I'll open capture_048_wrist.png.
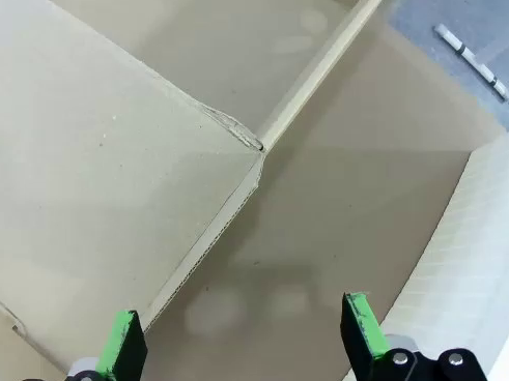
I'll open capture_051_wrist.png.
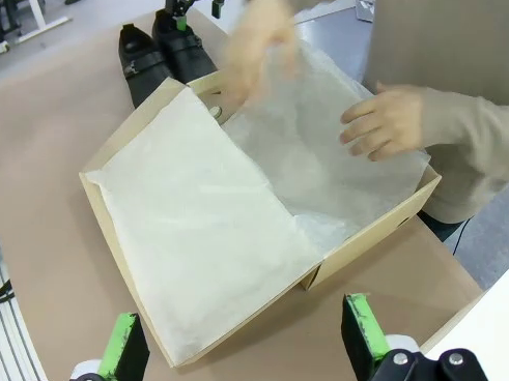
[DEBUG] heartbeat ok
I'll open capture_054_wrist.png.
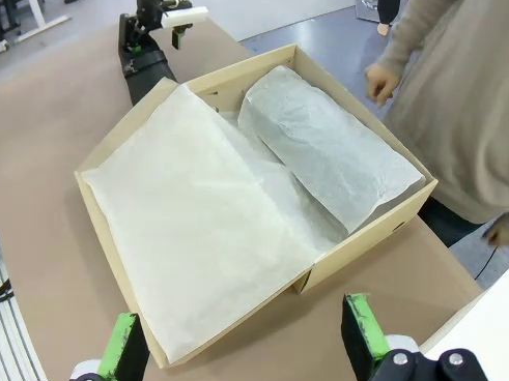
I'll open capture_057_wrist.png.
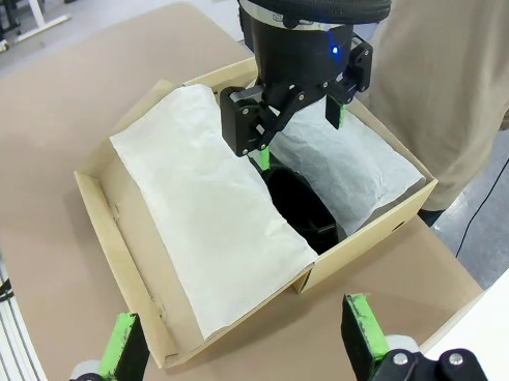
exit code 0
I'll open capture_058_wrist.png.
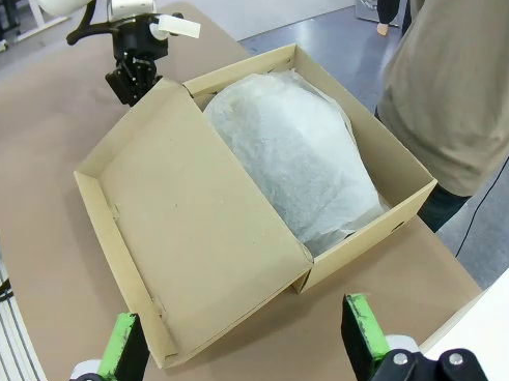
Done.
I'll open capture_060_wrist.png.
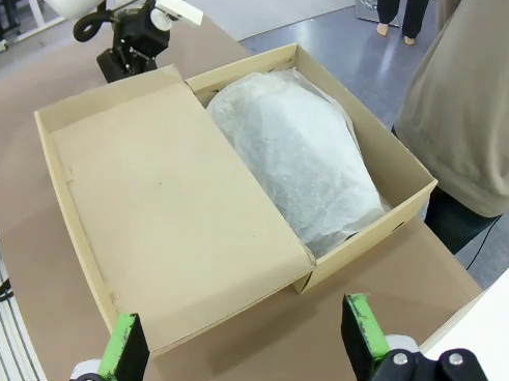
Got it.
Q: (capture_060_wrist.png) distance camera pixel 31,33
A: 220.8 centimeters.
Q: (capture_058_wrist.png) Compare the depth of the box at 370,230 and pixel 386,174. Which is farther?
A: Pixel 386,174.
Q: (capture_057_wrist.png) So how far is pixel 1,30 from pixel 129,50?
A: 215.3 centimeters.
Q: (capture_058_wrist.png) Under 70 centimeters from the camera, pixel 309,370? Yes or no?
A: Yes.
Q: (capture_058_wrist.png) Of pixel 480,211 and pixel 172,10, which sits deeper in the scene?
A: Pixel 480,211.
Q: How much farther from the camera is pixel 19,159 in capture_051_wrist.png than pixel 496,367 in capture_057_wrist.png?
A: 35.2 centimeters.
